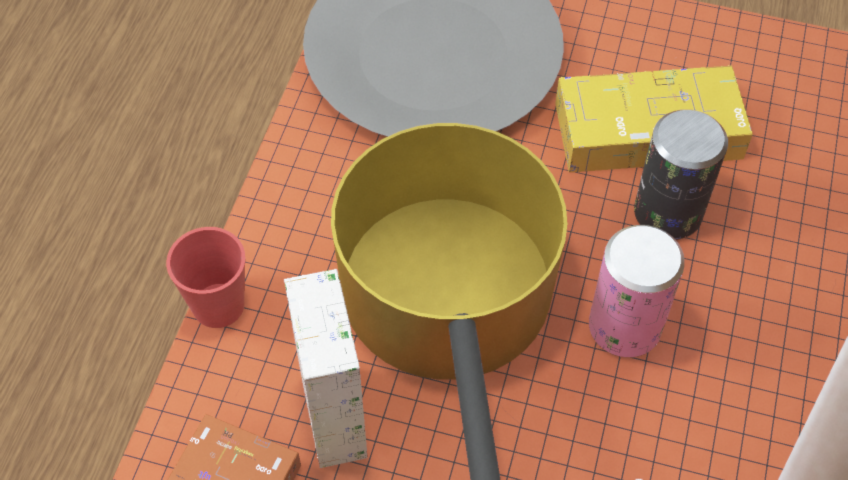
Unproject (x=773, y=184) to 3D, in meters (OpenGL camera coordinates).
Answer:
(0.341, 0.054, -1.206)

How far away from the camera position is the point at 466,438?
921 millimetres

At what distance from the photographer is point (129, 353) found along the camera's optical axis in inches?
76.23

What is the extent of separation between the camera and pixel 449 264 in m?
1.151

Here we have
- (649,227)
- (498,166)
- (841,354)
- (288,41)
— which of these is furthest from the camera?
(288,41)

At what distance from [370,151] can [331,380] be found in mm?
250

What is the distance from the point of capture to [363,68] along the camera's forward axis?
1279 millimetres

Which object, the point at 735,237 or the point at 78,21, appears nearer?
the point at 735,237

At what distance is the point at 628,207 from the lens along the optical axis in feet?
3.908

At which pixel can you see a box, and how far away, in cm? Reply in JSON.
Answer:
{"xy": [632, 108], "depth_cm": 120.4}

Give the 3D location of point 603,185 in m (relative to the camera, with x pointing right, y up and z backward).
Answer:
(0.175, 0.053, -1.205)

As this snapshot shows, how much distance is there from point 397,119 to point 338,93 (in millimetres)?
66

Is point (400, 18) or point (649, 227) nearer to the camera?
point (649, 227)

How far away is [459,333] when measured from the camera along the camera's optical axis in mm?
984

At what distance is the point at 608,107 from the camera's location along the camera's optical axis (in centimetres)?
120.4

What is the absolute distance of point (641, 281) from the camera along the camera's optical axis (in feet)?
3.294

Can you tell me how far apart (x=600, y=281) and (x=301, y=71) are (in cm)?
42.0

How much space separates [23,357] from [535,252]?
3.536 ft
